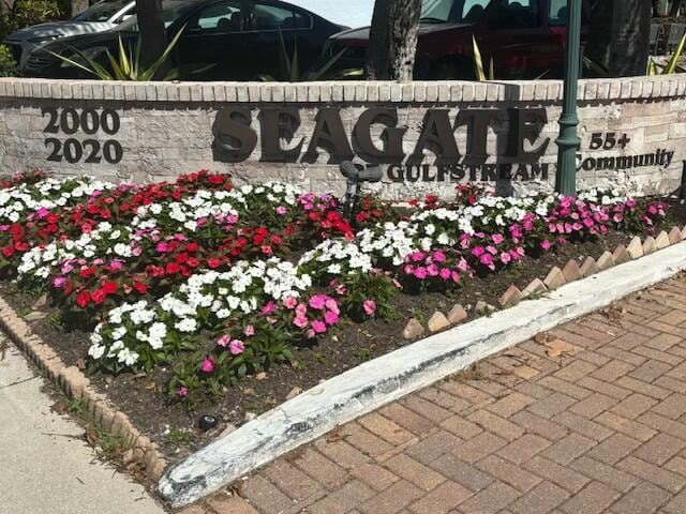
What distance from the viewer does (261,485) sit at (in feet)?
10.4

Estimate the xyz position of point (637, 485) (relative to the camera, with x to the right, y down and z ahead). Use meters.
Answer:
(1.16, 0.90, 3.08)

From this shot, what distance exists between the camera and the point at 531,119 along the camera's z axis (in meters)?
6.39

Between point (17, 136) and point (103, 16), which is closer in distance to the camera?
point (17, 136)

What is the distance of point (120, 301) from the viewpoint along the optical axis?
14.7 feet

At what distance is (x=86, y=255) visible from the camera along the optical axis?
4.84 metres

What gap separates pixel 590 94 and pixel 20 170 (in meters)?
5.19

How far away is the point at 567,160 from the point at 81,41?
684cm

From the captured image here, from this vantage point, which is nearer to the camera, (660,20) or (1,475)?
(1,475)

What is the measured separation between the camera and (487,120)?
6.36 meters

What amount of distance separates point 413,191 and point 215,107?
1.80 m

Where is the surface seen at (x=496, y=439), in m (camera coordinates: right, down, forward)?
(0.67, 0.80, 3.43)

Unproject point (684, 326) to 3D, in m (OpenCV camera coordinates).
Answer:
(1.99, 0.40, 4.57)

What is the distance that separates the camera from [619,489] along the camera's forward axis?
3.06 meters

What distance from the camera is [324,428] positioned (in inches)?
138

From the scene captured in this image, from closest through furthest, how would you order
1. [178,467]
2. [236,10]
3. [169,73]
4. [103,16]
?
[178,467], [169,73], [236,10], [103,16]

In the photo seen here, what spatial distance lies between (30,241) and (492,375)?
3388 millimetres

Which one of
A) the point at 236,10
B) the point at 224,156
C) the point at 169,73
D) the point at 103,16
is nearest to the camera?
the point at 224,156

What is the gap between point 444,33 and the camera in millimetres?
9281

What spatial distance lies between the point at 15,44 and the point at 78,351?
353 inches

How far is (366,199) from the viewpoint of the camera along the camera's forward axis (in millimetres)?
5832

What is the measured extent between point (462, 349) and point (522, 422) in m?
0.58
